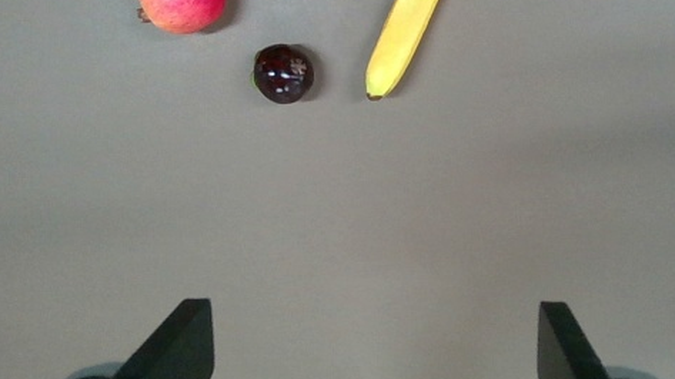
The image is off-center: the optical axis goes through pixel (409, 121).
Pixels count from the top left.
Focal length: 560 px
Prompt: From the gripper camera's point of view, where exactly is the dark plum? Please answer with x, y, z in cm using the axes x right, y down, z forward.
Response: (-12.5, -5.2, 54.7)

